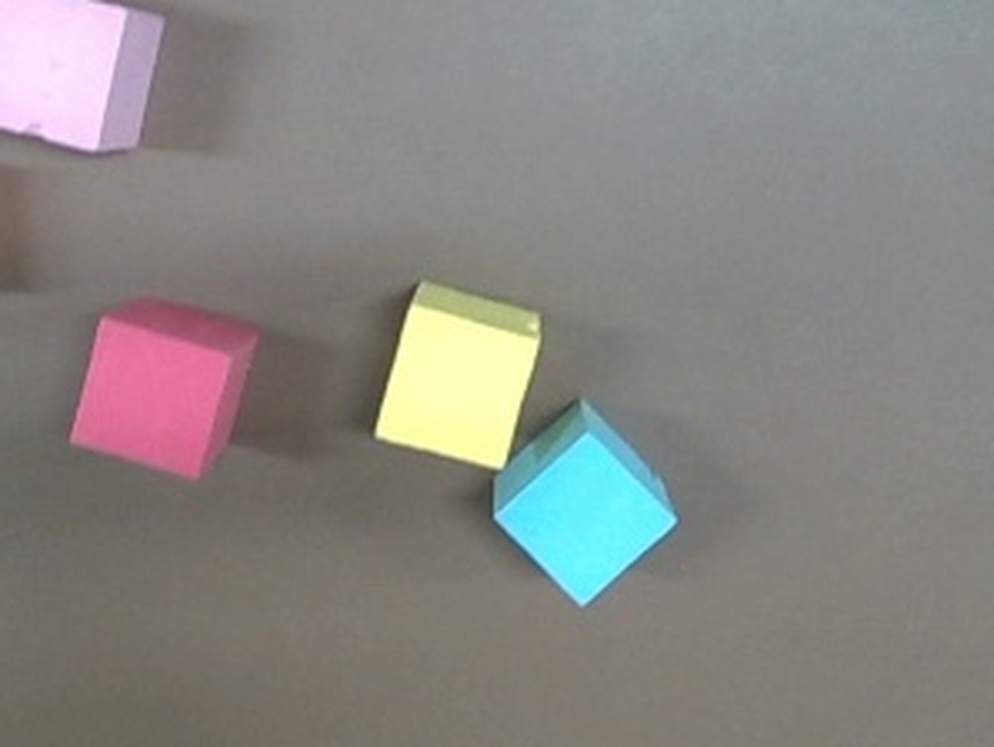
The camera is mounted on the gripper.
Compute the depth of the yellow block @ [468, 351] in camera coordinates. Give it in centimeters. 56 cm.
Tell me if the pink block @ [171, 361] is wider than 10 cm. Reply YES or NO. NO.
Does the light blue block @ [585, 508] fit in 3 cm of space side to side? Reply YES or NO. NO.
